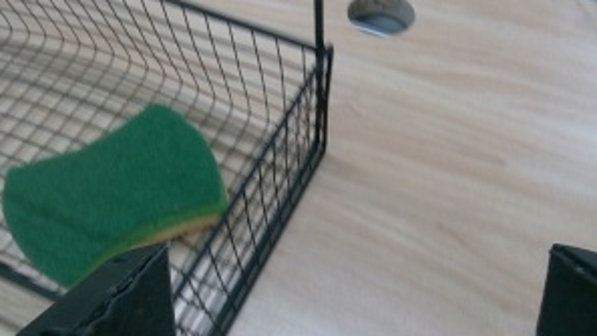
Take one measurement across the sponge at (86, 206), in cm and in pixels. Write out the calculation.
True size ≈ 11.1 cm
Endpoints: (14, 238), (211, 151)
Size in the image = √((211 - 14)² + (238 - 151)²) = 215 px
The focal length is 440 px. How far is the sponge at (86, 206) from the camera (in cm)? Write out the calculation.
Distance from the camera = focal length × true size / size in the image = 440 × 11.1 / 215 = 22.7 cm
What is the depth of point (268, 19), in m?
0.313
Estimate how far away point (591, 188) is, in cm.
25.1
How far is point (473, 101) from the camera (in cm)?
28.1
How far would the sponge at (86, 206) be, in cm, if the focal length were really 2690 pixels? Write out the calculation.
Distance from the camera = focal length × true size / size in the image = 2690 × 11.1 / 215 = 138.9 cm
